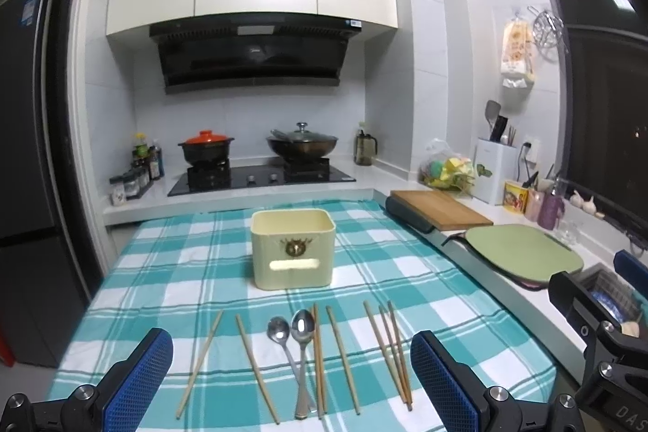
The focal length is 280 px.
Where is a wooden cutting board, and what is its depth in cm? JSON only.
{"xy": [436, 207], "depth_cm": 77.1}
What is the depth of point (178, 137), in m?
1.31
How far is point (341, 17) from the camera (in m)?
0.86
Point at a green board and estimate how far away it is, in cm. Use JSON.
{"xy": [523, 250], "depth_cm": 53.2}
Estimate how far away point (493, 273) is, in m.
0.48
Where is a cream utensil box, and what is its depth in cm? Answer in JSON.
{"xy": [291, 242], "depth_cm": 51.6}
